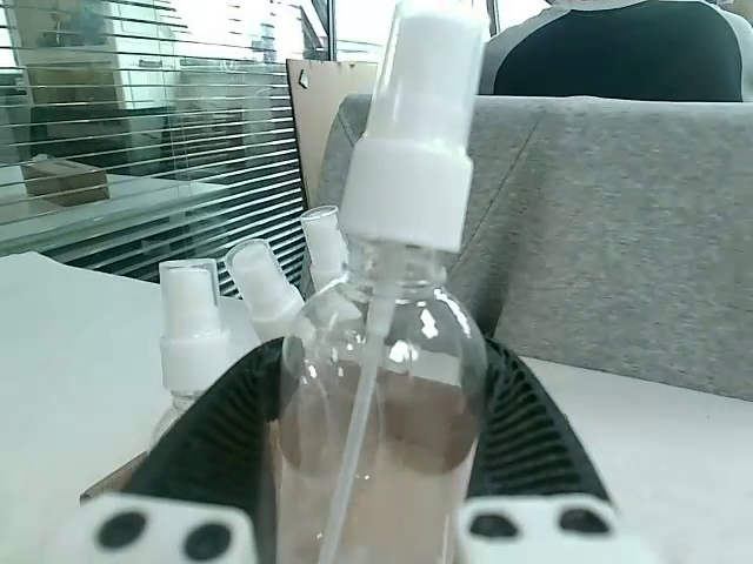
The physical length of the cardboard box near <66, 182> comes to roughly 0.12 m.
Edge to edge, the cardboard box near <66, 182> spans 0.07 m.
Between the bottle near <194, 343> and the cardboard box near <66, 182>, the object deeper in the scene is the cardboard box.
